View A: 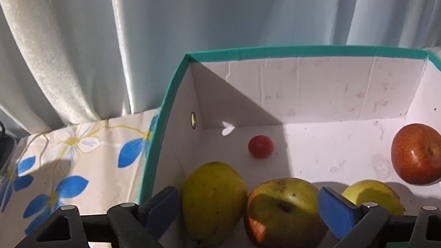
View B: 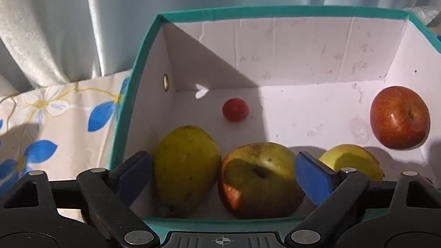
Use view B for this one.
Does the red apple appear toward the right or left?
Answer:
right
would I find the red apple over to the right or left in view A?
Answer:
right
